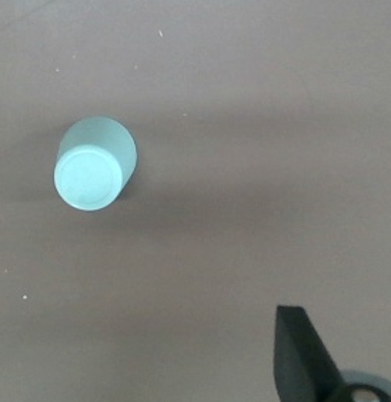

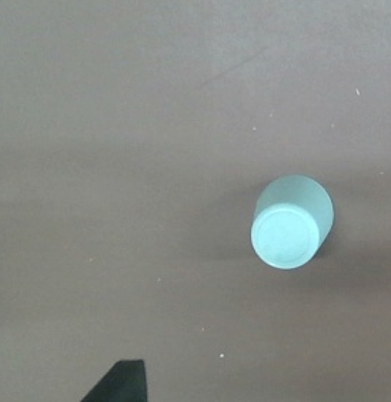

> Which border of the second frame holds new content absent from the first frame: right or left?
left
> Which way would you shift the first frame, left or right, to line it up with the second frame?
right
